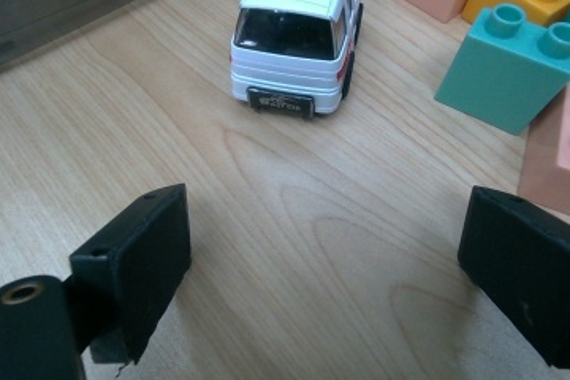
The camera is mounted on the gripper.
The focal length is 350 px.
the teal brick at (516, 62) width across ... 3.2 centimetres.
